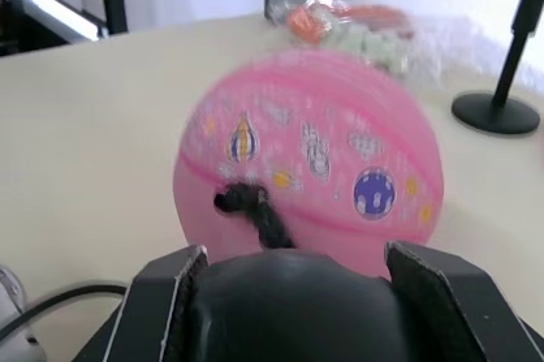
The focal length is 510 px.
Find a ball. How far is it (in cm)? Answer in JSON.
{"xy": [312, 125], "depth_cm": 26.8}
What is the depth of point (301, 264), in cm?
7.8
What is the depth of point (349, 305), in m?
0.071
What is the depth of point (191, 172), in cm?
29.4
